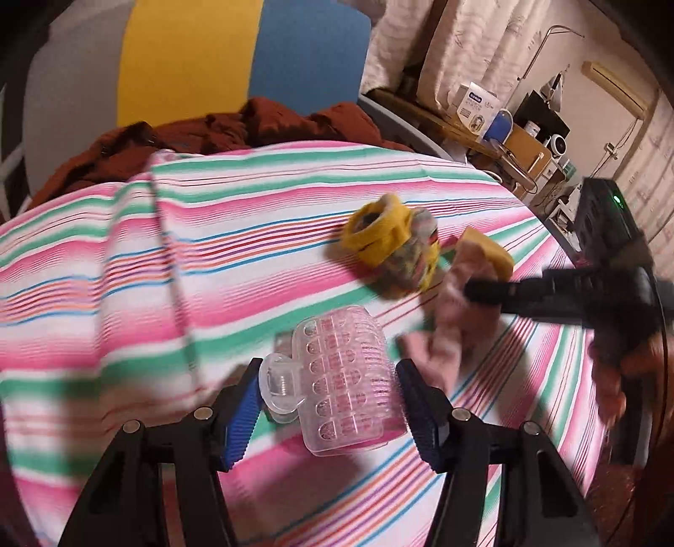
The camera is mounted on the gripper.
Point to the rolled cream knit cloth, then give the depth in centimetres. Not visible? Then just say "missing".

missing

Please determine how far apart the striped cloth seen at (127, 295) and the spot at (472, 141) are. Tell me briefly. Not visible? Then just say "missing".

Best guess: 110.1 centimetres.

How far off is the yellow sock ball from whoever took this picture? Answer in a sentence. Not visible? Then just say "missing".

I'd say 16.7 centimetres.

What's the range from the camera to the spot at (157, 427)? Answer in a sentence.

Its depth is about 6.5 centimetres.

What distance is the spot at (374, 431) from the camera at? Tell me briefly.

9.2 centimetres.

